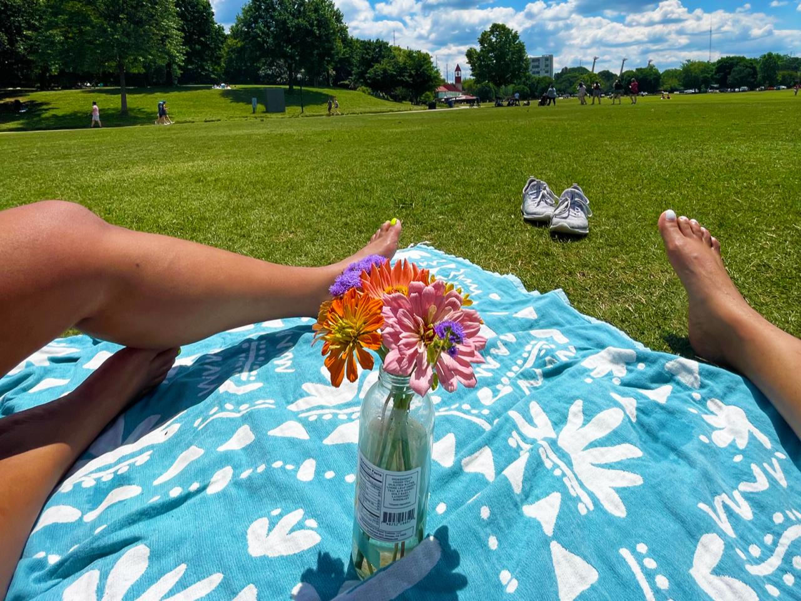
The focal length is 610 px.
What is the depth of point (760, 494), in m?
0.725
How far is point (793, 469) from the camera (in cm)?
75.9
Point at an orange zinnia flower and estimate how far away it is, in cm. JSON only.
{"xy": [348, 333], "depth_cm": 46.1}
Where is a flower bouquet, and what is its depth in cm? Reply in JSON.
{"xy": [400, 390], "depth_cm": 48.5}
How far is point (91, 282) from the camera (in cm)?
70.6
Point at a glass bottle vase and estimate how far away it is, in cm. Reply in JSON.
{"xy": [392, 472], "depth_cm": 51.6}
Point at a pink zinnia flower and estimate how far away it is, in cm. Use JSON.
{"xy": [426, 340], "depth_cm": 45.2}
